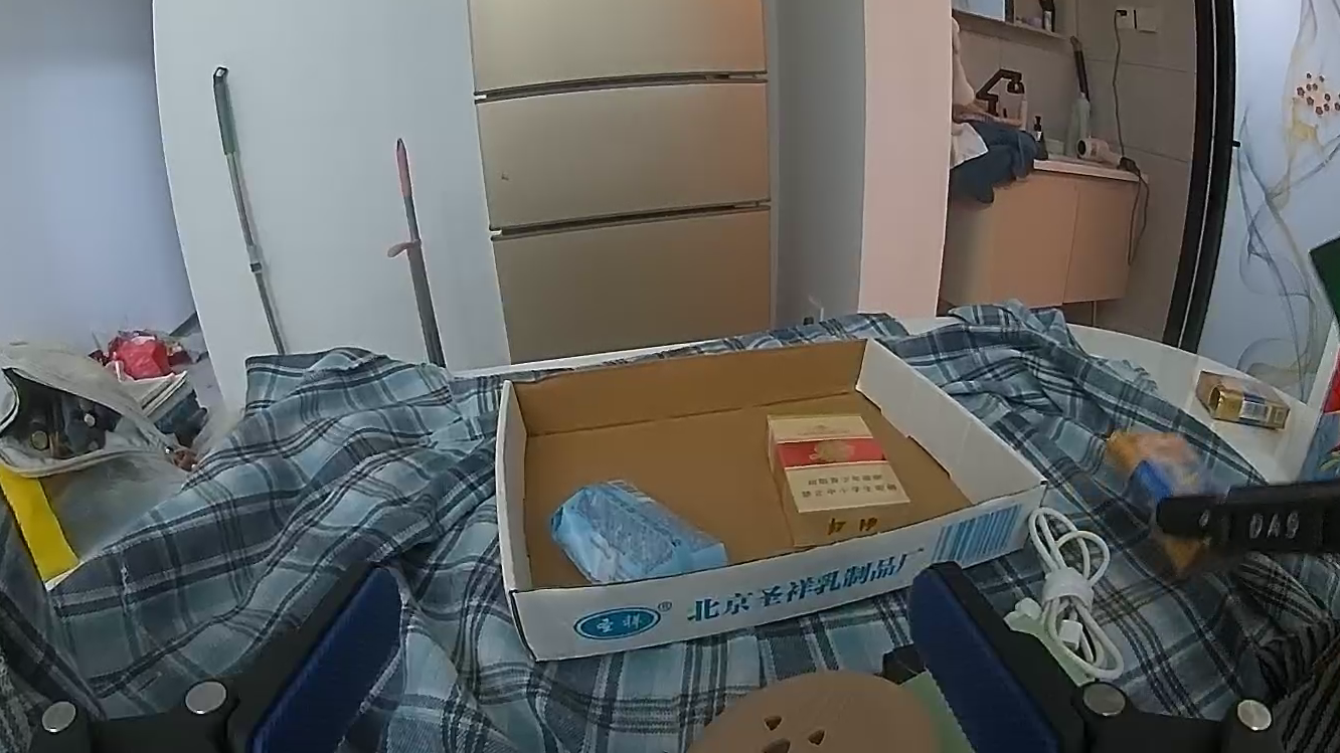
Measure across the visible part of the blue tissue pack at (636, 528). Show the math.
Physical span ≈ 6.2 cm
Opposite edges: (551, 538), (689, 523)
Span in the image = √((689 - 551)² + (538 - 523)²) = 139 px
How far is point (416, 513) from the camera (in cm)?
28.5
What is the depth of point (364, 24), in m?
1.213
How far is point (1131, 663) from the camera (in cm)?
18.4
